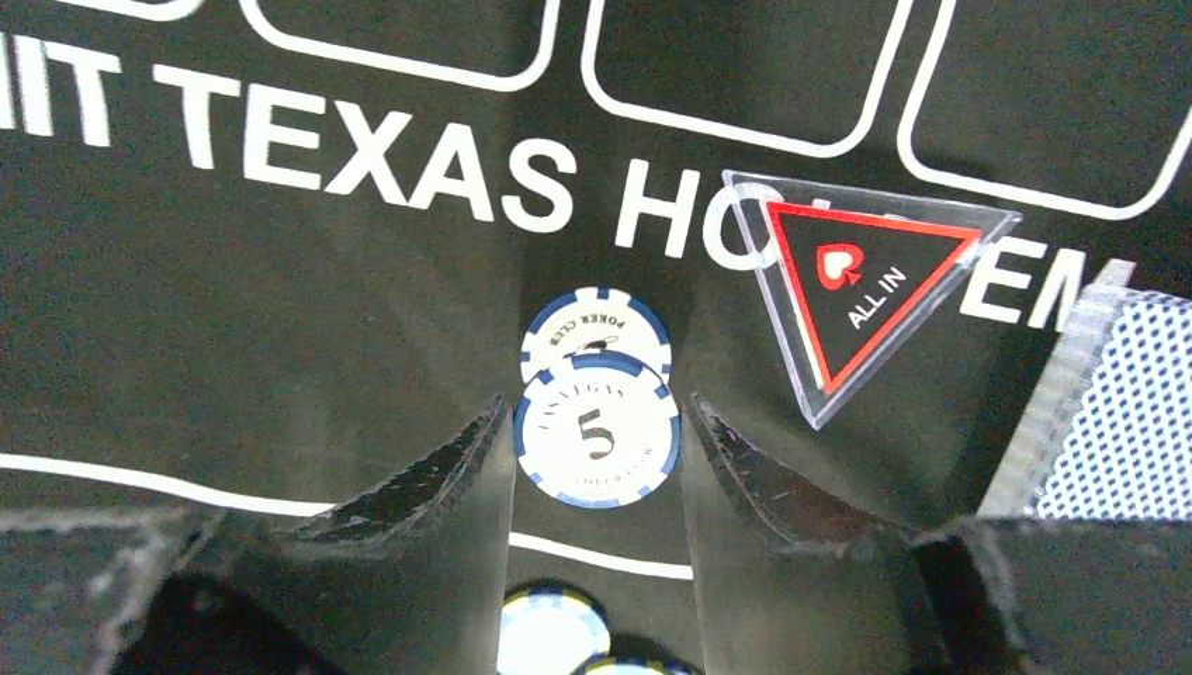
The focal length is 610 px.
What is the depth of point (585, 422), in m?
0.145
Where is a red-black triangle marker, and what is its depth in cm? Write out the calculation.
Location: (866, 260)
Opposite edges: (854, 373), (874, 216)
Apparent size = √((874 - 854)² + (373 - 216)²) = 158 px
True size ≈ 4.0 cm
Depth = focal length × true size / apparent size = 610 × 4.0 / 158 = 15.4 cm
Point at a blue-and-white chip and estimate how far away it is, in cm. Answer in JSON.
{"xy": [553, 622], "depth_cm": 19.0}
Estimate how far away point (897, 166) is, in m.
0.150
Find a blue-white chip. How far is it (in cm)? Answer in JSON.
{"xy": [598, 429], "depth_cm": 14.6}
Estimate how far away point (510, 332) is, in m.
0.162
